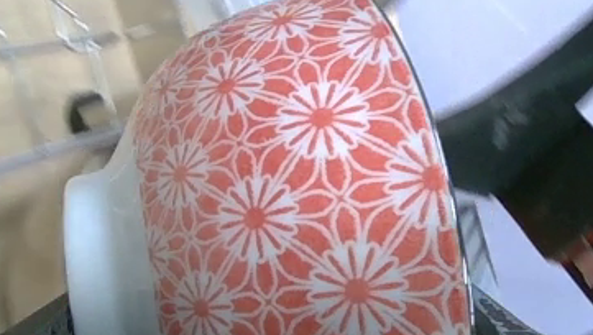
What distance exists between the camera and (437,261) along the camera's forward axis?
9.8cm

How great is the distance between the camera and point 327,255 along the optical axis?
10.0 centimetres

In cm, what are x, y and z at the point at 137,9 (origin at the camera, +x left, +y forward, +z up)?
(6.4, 28.5, 6.4)

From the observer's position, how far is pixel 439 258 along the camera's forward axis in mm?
98

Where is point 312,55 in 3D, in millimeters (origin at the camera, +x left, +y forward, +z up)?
(-3, 113, 18)

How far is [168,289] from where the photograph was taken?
10.9 centimetres

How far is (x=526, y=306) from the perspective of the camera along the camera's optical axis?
807mm

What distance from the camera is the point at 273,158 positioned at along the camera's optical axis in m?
0.106

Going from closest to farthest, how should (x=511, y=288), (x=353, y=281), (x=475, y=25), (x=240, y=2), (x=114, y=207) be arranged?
(x=353, y=281) → (x=114, y=207) → (x=240, y=2) → (x=475, y=25) → (x=511, y=288)

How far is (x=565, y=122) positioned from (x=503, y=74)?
1.424 feet

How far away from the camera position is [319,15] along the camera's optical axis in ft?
0.395

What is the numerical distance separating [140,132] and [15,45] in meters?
0.205

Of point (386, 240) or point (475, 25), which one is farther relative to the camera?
point (475, 25)

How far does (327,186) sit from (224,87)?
2.6 centimetres

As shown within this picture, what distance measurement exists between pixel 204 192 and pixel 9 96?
0.216 meters

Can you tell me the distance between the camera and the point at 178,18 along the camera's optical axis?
276 mm

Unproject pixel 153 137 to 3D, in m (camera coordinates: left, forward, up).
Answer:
(0.024, 0.119, 0.005)

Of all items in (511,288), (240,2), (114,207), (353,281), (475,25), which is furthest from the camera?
(511,288)

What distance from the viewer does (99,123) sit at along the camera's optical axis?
1.092 feet

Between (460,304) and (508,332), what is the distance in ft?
0.051

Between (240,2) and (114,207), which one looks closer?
(114,207)
